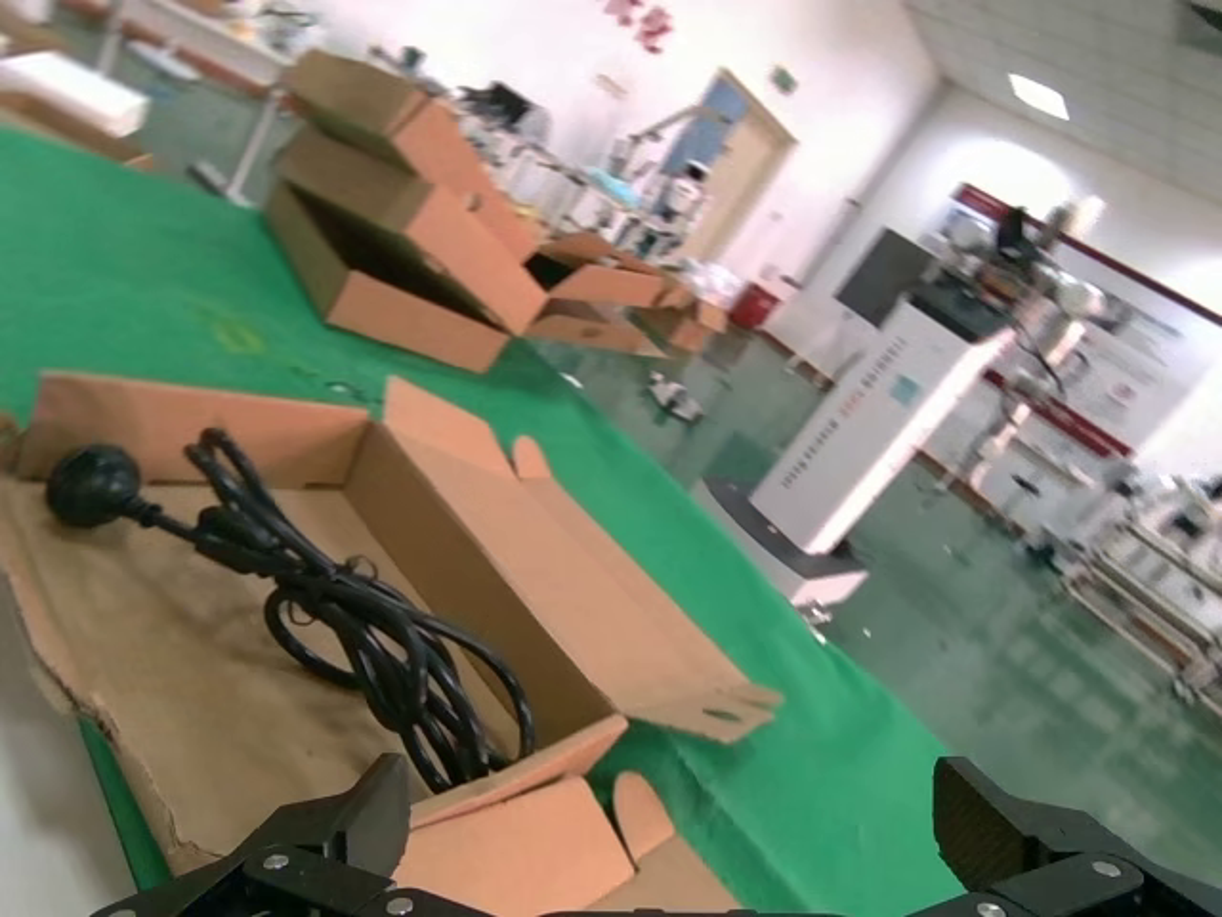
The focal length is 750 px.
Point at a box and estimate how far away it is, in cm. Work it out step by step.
Position in the image: (367, 106)
Edge pixels: (405, 169), (445, 109)
Size in pixels = sqrt((445 - 405)^2 + (169 - 109)^2) = 72 px
Actual size ≈ 5.8 cm
Distance = focal length * actual size / size in pixels = 750 * 5.8 / 72 = 60.4 cm
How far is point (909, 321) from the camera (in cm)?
235.2
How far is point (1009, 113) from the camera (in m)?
6.298
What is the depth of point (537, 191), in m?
5.511
